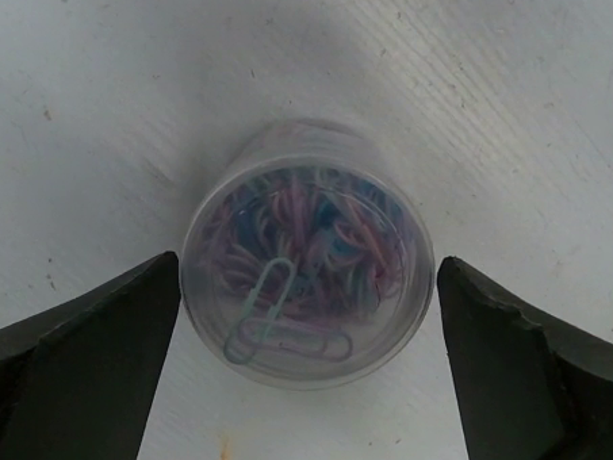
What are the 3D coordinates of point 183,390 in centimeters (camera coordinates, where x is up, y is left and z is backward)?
(-5.8, 4.4, -19.6)

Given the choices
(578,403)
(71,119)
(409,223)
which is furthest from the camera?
(71,119)

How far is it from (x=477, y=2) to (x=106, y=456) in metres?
0.149

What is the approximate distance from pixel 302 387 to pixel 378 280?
38mm

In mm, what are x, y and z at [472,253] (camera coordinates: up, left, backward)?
(-8, -56, -177)

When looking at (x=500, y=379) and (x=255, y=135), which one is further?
(x=255, y=135)

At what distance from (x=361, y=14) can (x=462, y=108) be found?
0.042 metres

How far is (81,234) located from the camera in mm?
176

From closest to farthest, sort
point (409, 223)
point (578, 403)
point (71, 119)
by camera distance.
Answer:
point (578, 403), point (409, 223), point (71, 119)

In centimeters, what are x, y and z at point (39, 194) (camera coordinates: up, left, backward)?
(1.2, 8.5, -17.1)

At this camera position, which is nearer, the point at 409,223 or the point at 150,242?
the point at 409,223

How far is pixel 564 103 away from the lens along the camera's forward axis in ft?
0.523

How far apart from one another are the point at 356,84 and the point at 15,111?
0.104 metres

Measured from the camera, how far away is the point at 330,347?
147mm

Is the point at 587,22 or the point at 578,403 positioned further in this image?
the point at 587,22

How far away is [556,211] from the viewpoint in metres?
0.171

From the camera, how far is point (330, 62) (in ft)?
0.514

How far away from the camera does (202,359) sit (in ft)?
0.627

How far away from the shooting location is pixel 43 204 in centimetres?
17.3

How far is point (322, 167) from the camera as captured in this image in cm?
13.3

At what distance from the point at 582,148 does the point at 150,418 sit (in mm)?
178

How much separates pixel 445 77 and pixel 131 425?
12.6cm

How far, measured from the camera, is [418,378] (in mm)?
193
